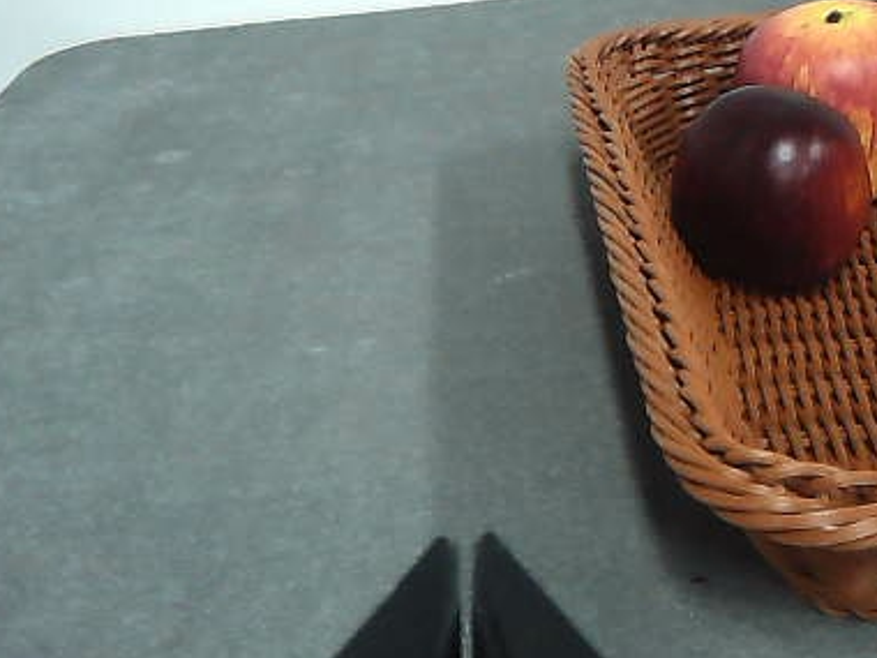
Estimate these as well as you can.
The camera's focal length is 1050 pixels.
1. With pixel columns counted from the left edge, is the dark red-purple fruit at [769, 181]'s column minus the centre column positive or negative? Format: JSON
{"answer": "positive"}
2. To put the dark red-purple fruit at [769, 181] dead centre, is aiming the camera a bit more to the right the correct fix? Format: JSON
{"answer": "yes"}
